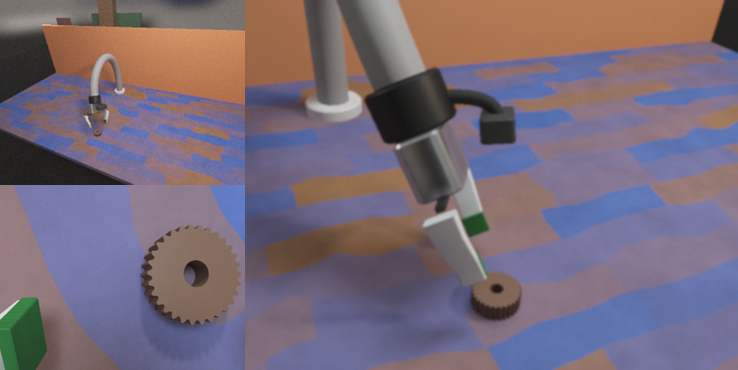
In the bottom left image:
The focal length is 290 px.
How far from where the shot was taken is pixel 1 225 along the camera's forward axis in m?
0.153

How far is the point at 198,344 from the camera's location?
16.4 centimetres

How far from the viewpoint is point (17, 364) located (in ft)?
0.348

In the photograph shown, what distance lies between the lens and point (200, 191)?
169mm

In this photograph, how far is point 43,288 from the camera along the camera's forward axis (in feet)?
0.507

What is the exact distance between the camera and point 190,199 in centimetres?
16.8

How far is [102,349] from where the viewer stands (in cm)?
15.7

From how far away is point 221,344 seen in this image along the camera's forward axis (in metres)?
0.166

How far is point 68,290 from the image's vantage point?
0.512 feet

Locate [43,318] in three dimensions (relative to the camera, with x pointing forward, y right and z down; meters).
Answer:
(0.154, -0.039, 0.020)
